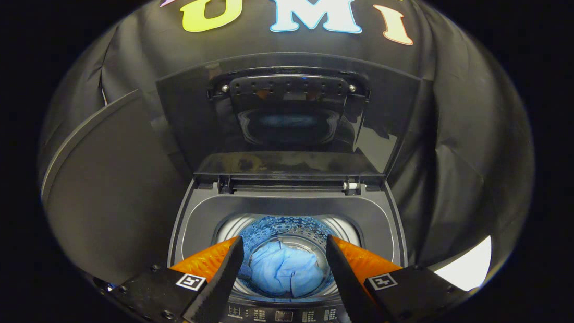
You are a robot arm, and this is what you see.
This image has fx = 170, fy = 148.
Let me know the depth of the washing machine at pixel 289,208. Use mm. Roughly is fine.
around 291 mm

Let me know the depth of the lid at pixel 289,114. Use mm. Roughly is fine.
around 199 mm

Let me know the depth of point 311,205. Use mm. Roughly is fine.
around 285 mm

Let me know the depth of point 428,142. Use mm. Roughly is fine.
around 630 mm

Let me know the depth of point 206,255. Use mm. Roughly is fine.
around 94 mm

